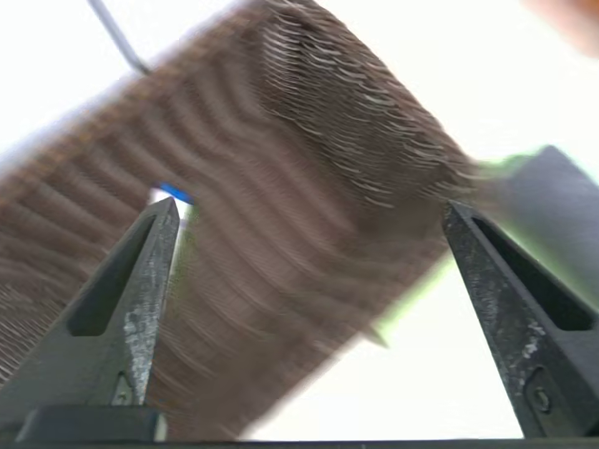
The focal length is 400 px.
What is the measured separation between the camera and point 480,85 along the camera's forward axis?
364 mm

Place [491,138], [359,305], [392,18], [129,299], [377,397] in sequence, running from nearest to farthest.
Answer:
[129,299]
[359,305]
[377,397]
[491,138]
[392,18]

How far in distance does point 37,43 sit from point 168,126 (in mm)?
199

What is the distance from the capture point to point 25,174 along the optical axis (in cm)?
22.6

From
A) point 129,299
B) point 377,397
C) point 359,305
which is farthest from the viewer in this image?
point 377,397

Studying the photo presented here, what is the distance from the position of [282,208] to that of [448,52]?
214 mm

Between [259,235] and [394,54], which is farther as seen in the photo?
[394,54]

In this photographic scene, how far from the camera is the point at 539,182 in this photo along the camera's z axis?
291 millimetres

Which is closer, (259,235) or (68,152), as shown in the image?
(68,152)

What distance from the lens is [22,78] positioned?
35.2 cm

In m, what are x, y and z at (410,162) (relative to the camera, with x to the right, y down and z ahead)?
(0.071, -0.040, 0.264)

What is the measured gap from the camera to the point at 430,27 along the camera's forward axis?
1.245ft

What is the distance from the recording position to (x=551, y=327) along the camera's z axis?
3.10 inches

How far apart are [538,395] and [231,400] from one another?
0.582 ft

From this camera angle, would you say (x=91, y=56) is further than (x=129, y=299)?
Yes

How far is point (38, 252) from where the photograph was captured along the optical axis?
10.91 inches

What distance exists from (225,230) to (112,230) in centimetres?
8.9

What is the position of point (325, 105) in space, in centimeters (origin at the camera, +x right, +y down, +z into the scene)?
(1.8, -8.6, 29.3)

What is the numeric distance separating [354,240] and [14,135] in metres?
0.309

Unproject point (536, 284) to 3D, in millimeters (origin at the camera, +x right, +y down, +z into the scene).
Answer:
(53, 14, 93)

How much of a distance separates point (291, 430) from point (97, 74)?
1.135ft

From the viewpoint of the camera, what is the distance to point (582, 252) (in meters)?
0.282

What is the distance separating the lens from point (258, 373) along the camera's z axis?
0.226 meters
